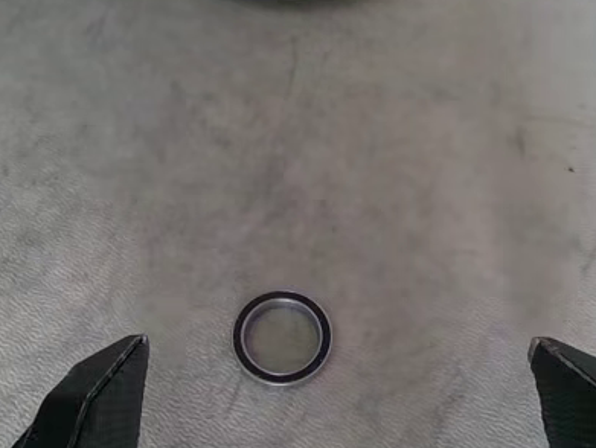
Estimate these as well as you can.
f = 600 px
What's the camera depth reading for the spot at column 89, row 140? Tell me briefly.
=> Roughly 0.159 metres from the viewpoint.
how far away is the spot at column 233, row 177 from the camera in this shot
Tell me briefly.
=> Maybe 0.155 metres.
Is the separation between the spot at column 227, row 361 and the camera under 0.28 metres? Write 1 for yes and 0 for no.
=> 1
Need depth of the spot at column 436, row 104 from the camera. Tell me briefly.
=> Maybe 0.171 metres.
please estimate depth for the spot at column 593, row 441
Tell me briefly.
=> 0.083 metres or so.
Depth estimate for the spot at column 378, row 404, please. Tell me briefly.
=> 0.128 metres or so.
